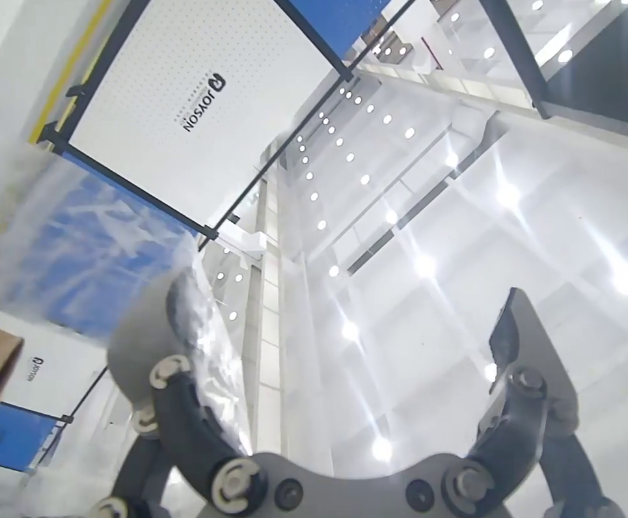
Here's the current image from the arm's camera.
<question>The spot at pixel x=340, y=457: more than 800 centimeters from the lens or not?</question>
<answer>no</answer>
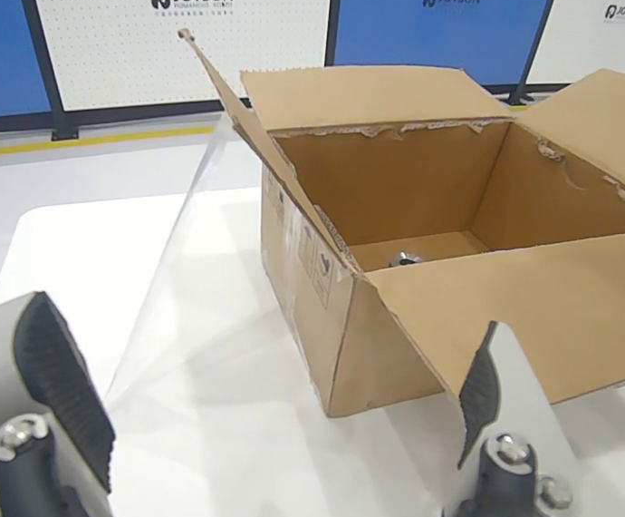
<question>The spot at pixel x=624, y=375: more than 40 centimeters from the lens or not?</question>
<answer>no</answer>
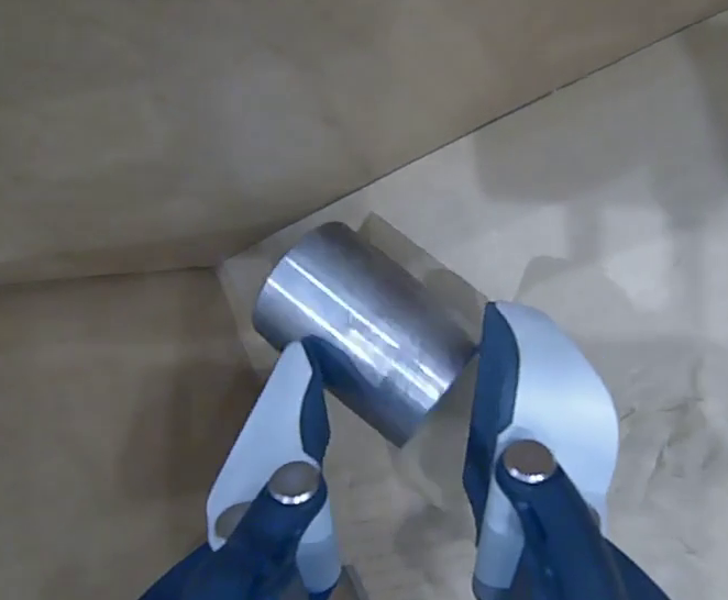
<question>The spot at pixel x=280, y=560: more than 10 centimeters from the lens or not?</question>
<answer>no</answer>
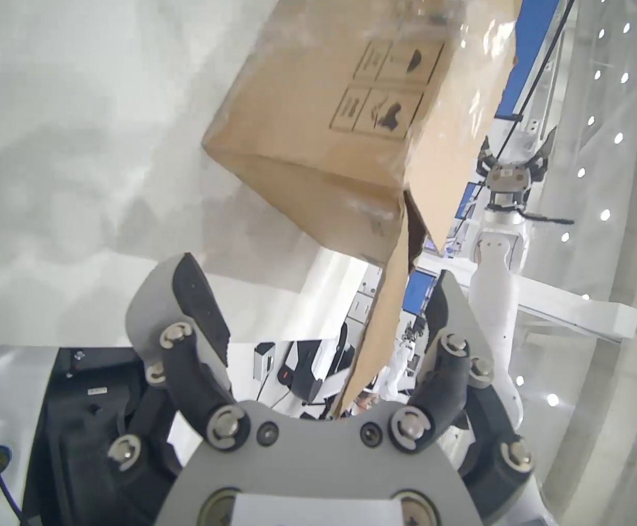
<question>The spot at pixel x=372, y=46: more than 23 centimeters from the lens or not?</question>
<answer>no</answer>
